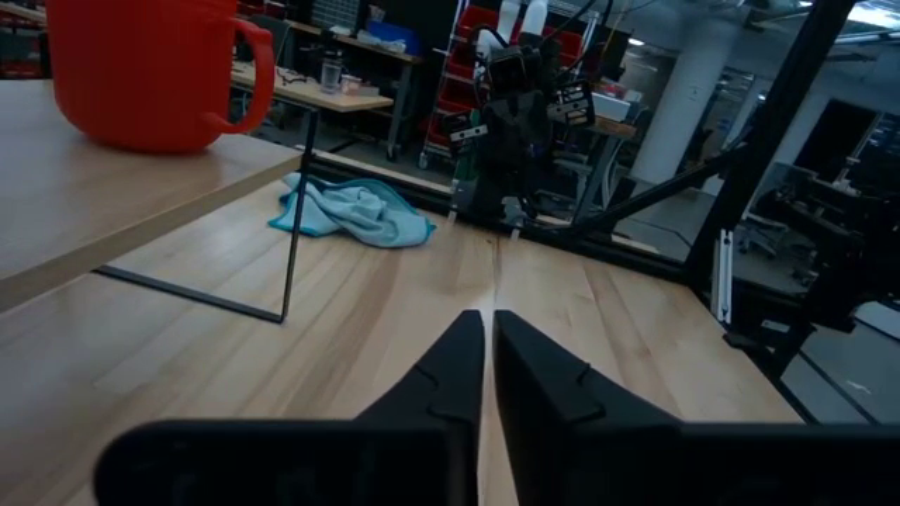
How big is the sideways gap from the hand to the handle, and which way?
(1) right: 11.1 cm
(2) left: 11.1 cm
2
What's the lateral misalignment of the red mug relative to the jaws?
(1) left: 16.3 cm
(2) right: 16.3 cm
1
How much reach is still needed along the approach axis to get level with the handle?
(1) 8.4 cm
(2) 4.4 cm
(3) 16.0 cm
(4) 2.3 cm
3
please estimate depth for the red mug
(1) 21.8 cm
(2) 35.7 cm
1
